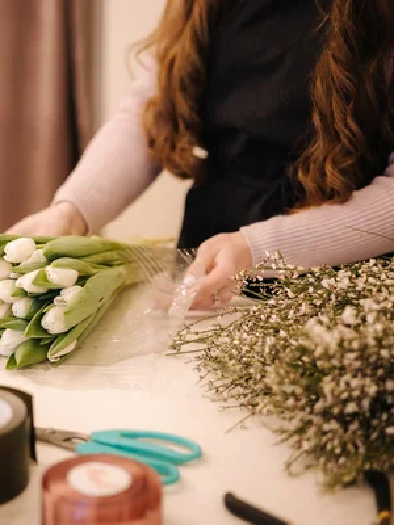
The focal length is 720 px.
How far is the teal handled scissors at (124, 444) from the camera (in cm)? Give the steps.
Opposite edges: (37, 428), (180, 478)
Physical size across the line of sight ≈ 13.9 cm
Apparent size = √((180 − 37)² + (478 − 428)²) = 151 px
Depth = focal length × physical size / apparent size = 720 × 13.9 / 151 = 66.3 cm
